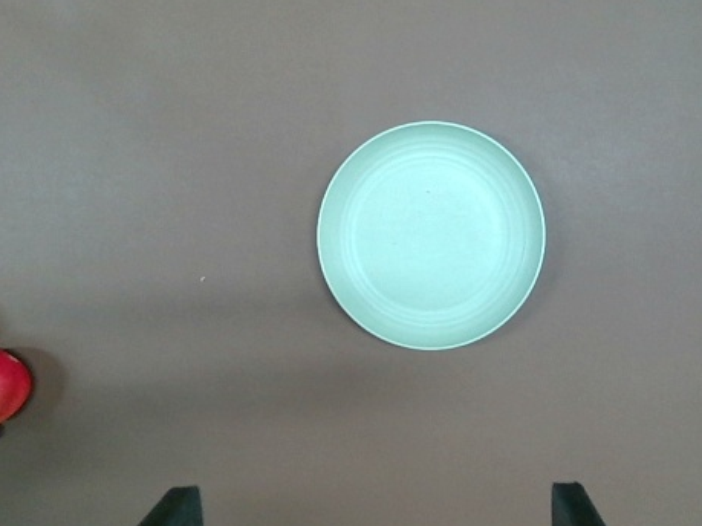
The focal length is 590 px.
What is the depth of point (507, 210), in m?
0.59
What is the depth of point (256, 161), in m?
0.60
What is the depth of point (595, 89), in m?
0.58
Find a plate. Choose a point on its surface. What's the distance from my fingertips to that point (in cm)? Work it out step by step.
Where the fingertips would meet: pixel (377, 496), depth ≈ 16.4 cm
Plate: pixel (432, 224), depth ≈ 60.2 cm
Forward = object depth − fingertip depth = 60.2 − 16.4 = 43.8 cm
Right of the fingertips ≈ 2.7 cm
Down from the fingertips ≈ -11.7 cm
Distance = √(forward² + right² + down²) = √(43.8² + 2.7² + (-11.7)²) = 45.4 cm
